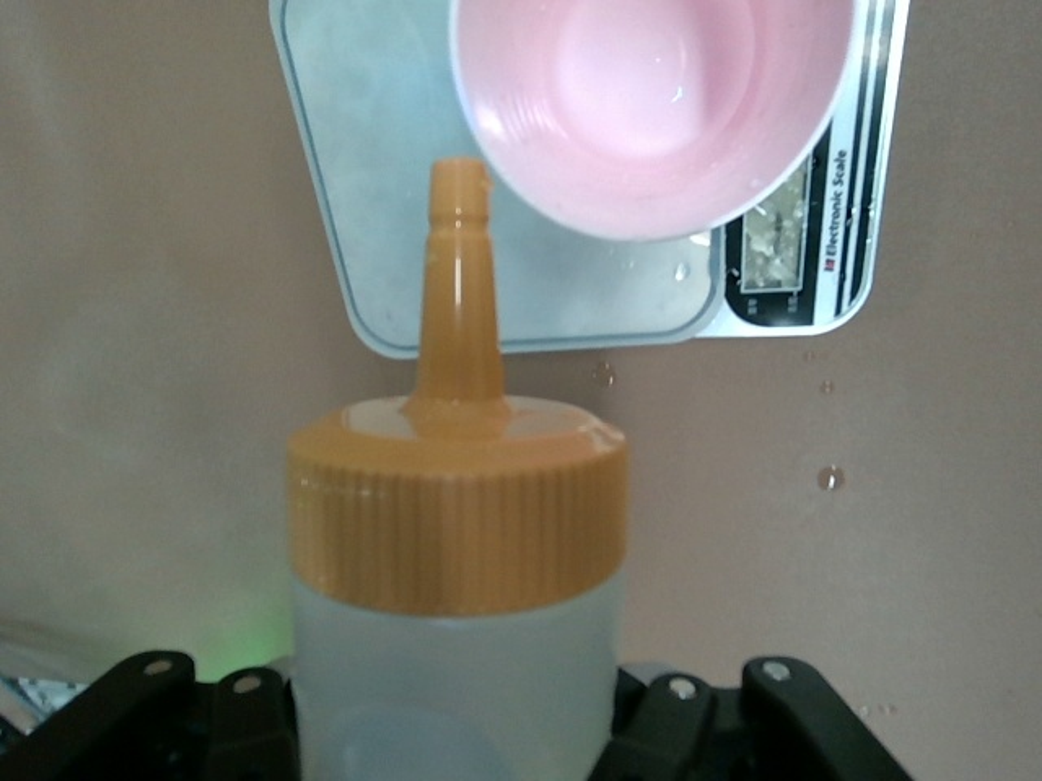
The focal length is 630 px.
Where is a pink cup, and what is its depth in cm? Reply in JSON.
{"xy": [635, 117], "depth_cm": 19.3}
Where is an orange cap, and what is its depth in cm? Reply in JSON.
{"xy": [461, 497], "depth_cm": 8.9}
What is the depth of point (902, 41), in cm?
19.5
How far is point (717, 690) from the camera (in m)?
0.111
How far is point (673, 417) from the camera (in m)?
0.288
